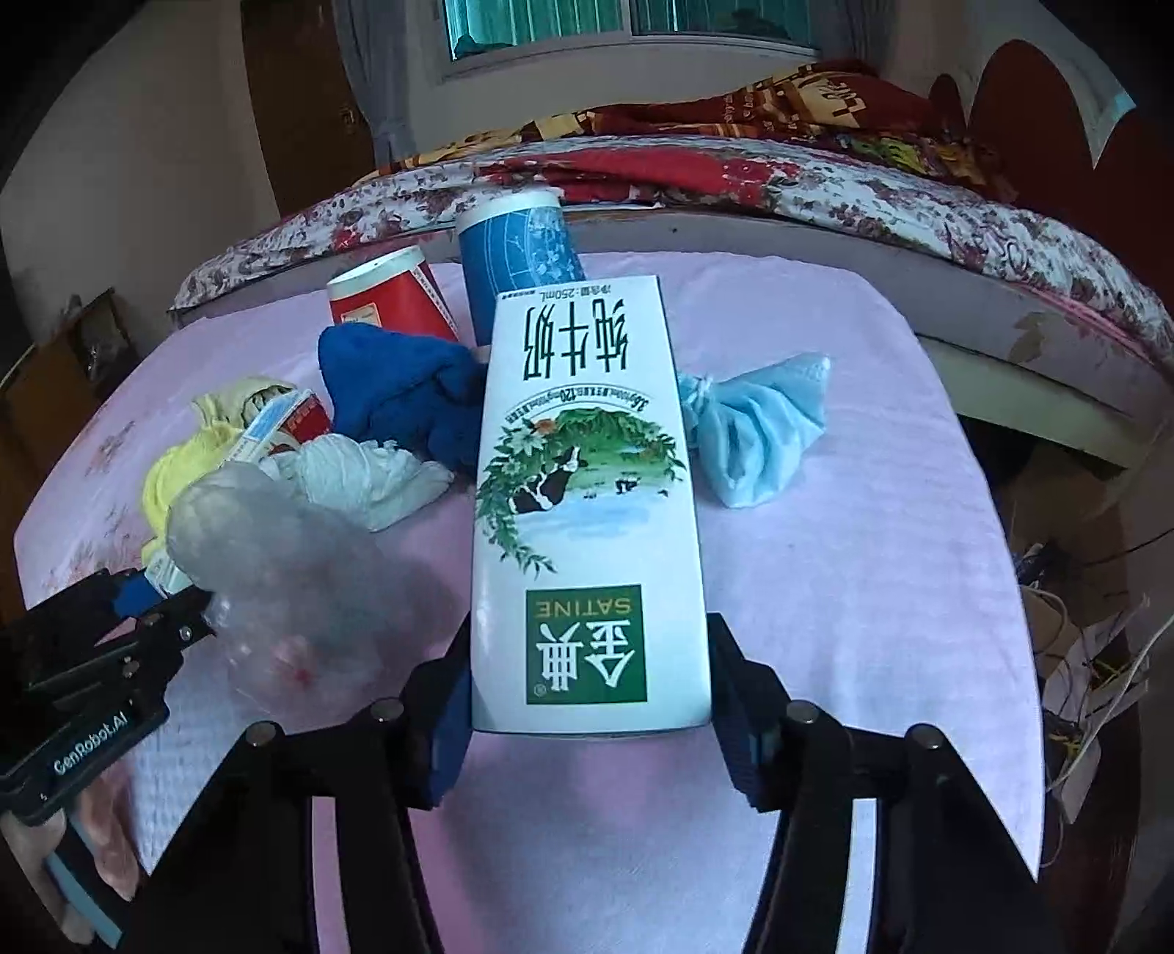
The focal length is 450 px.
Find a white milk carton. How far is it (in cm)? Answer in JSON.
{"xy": [588, 607], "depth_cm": 9.5}
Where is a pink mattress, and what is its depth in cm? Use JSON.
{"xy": [870, 584], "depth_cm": 13.3}
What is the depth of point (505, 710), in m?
0.088
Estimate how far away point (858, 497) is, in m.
0.158
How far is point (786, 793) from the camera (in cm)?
6.1
